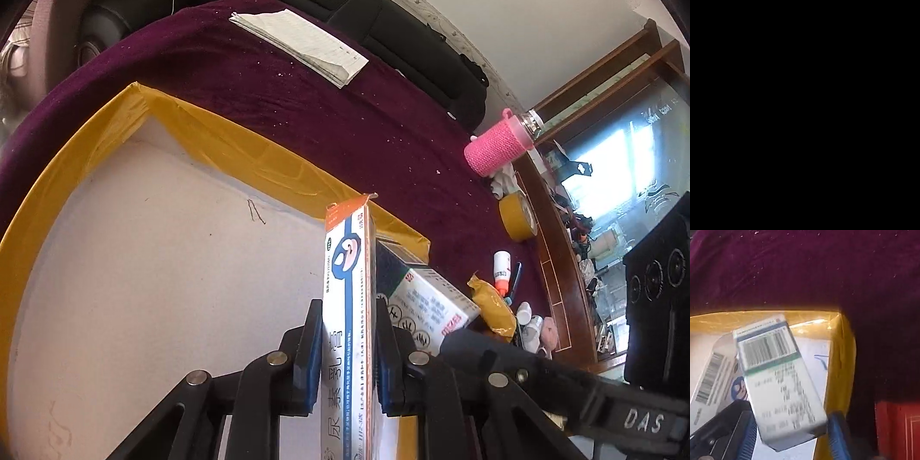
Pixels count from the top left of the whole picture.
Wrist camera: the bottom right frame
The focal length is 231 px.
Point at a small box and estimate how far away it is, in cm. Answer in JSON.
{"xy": [780, 384], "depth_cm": 12.1}
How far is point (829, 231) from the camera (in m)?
0.22
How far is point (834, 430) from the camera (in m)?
0.10
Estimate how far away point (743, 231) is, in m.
0.29
